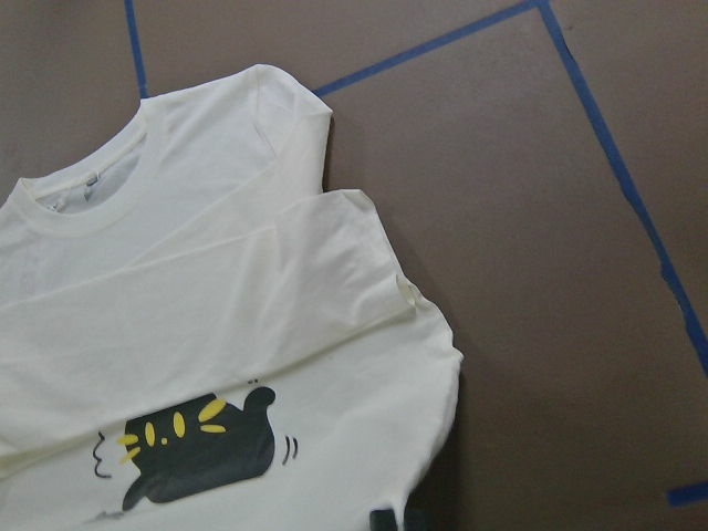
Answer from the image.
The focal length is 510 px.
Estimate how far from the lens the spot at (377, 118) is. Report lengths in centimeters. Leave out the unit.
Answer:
46.5
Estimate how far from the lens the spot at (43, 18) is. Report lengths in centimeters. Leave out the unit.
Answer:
61.9
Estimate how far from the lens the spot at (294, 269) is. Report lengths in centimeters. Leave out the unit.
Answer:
44.8
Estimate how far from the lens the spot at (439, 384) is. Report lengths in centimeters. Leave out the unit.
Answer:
37.3
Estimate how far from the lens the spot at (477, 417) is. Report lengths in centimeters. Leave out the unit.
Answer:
38.4
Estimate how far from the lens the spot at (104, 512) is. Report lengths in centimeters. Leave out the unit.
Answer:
44.2
